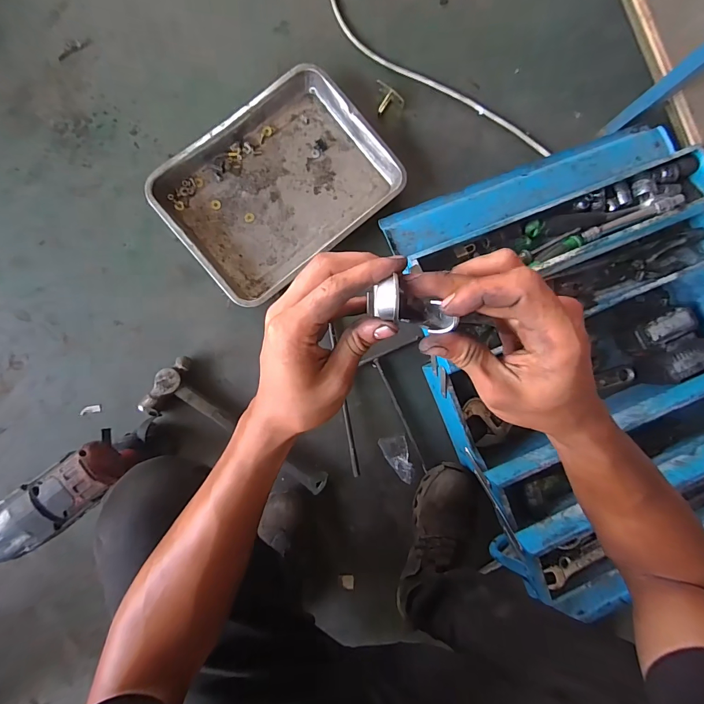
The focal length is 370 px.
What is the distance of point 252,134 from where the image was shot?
2.244ft

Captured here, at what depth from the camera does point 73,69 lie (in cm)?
64.8

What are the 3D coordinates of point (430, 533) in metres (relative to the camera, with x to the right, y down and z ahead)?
(0.133, 0.308, 0.633)

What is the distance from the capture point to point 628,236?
55.6 centimetres

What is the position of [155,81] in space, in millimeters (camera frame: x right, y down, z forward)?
(-357, -491, 675)

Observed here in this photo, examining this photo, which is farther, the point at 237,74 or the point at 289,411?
the point at 237,74

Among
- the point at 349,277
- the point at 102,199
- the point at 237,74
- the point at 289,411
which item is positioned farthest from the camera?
the point at 237,74

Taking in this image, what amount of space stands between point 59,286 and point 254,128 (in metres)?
0.444

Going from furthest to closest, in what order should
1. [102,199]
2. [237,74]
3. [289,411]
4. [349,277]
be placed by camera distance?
[237,74] > [102,199] > [289,411] > [349,277]

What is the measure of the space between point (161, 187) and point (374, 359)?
1.566ft

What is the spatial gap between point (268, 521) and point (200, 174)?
618 millimetres

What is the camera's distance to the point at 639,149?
635 mm

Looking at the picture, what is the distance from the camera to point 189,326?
2.193 feet

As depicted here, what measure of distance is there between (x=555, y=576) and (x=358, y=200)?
700 millimetres

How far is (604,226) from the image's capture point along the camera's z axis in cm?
57.2

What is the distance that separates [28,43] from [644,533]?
1091 millimetres

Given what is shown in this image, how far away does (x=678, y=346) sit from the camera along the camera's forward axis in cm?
65.9

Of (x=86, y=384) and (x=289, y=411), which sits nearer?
(x=289, y=411)

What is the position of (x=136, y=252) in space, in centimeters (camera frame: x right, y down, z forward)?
(-37.7, -17.3, 65.2)

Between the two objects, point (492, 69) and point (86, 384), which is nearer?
point (86, 384)

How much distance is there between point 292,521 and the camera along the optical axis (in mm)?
620

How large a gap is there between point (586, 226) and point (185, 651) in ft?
2.317

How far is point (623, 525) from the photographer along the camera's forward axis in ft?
0.999
